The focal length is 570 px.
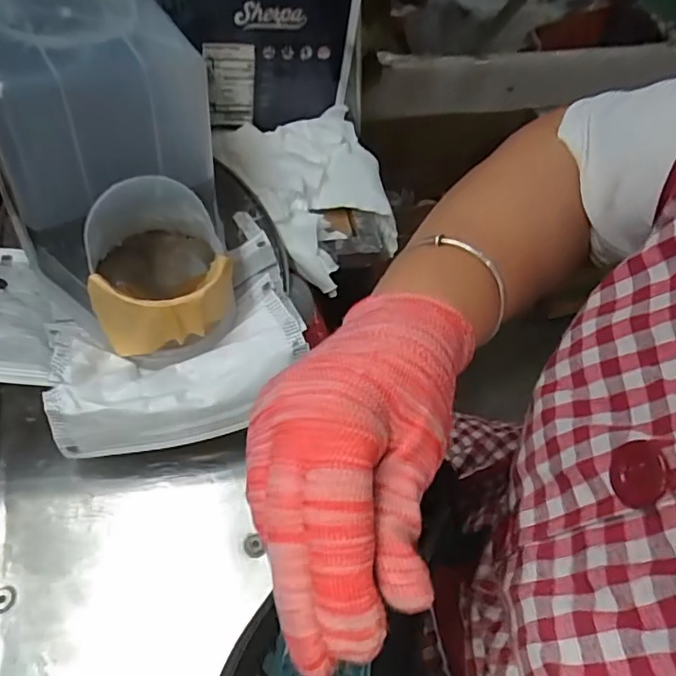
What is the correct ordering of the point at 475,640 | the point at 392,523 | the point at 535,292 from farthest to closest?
1. the point at 535,292
2. the point at 475,640
3. the point at 392,523

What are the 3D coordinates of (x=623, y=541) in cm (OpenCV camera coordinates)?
(10.4, 7.4, 20.7)

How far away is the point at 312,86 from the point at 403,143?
0.776 meters

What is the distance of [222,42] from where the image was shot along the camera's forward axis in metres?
0.494

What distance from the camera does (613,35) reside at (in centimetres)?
141.6

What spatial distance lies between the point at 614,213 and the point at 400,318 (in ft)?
0.522

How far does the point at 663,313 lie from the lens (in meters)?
0.245

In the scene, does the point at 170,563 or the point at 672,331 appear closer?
the point at 672,331

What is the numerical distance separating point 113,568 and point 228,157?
364 mm

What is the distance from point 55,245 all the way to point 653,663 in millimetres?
398

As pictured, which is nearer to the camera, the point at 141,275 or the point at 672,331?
the point at 672,331

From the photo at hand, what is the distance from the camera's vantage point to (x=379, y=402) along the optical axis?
0.632 ft

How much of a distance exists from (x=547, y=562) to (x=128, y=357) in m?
0.287

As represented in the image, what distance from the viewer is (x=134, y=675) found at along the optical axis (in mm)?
315

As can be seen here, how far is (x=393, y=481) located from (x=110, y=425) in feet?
0.743

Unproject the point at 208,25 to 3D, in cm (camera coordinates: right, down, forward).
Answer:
(-10.8, -26.0, 47.4)

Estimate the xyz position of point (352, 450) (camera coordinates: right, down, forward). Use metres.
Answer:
(0.005, 0.036, 0.183)

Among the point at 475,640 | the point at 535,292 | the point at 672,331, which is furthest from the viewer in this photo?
the point at 535,292

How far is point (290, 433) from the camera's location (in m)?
0.193

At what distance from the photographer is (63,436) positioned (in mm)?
360

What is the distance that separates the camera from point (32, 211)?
372mm

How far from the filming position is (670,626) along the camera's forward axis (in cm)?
17.7
